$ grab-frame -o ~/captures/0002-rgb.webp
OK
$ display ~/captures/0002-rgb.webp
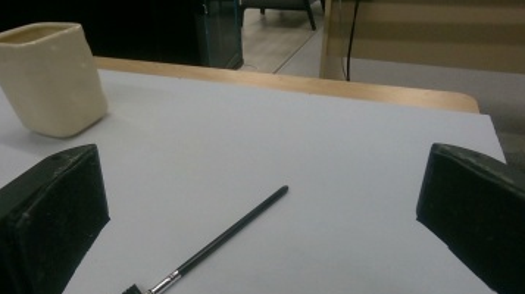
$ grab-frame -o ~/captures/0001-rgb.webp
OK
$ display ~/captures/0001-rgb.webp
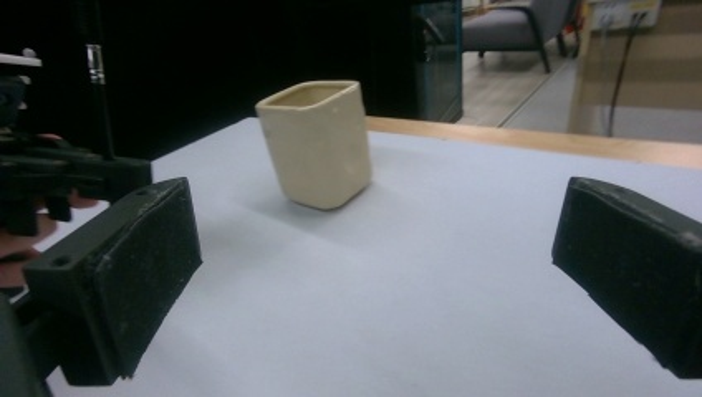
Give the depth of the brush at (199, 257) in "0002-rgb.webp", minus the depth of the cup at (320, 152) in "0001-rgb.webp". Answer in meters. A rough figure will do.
-0.10 m
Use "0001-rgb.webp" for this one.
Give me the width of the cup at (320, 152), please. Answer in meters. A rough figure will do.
approximately 0.10 m
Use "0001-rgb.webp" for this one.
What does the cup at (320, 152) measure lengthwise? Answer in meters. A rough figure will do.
approximately 0.13 m
